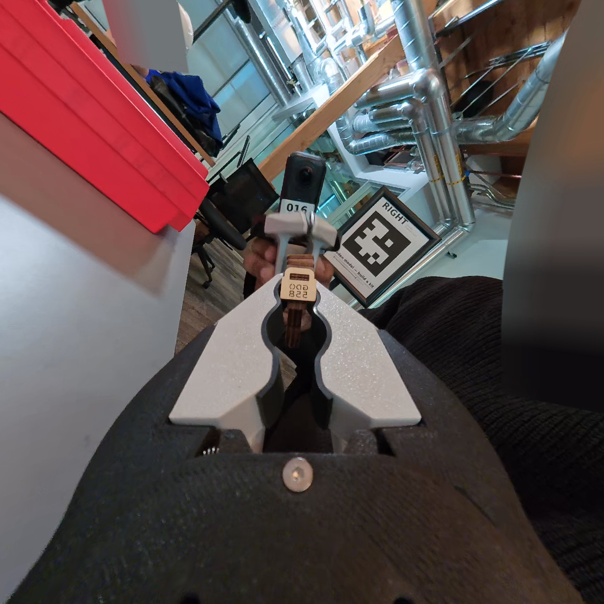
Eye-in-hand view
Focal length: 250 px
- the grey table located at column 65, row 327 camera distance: 152 mm
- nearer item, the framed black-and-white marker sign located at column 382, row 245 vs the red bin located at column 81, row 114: the red bin
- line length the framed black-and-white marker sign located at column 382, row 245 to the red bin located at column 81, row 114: 718 mm
